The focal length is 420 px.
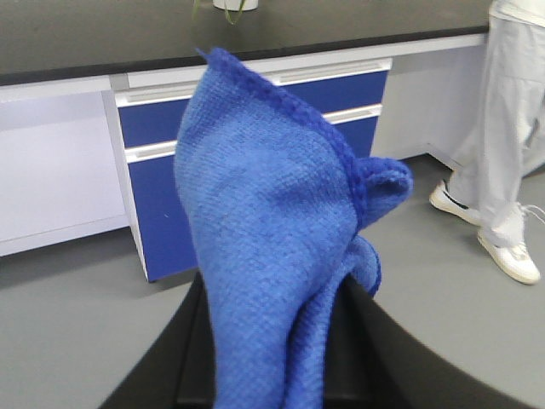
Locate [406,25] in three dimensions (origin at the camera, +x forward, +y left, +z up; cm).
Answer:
(127.2, -40.4, 49.0)

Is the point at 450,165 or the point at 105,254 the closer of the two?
the point at 105,254

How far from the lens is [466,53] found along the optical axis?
1.81m

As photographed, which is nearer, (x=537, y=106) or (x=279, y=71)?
(x=279, y=71)

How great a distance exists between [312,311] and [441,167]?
218.9 cm

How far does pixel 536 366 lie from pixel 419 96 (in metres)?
1.17

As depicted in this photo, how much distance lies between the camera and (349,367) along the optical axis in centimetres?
8.4

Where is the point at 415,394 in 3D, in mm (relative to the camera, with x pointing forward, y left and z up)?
(65, -22, -32)

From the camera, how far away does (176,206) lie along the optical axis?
1.18m

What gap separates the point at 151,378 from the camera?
2.92 inches

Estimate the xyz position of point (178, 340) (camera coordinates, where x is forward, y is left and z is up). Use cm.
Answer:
(8.6, 1.9, -3.1)

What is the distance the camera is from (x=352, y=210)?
10.8cm

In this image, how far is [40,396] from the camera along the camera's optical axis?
1.08 metres

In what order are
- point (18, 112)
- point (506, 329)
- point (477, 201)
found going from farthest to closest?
point (477, 201) → point (506, 329) → point (18, 112)

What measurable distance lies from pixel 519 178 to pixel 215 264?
1.57 meters

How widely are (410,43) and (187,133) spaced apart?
1.27 meters

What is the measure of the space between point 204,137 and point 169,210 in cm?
110.7

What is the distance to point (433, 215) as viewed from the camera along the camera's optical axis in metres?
1.79

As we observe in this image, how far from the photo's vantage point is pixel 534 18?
1223 millimetres

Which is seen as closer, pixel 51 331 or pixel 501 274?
pixel 51 331

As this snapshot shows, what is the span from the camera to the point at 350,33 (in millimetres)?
1168

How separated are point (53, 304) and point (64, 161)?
44.7 cm

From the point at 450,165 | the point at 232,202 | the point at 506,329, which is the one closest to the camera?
the point at 232,202
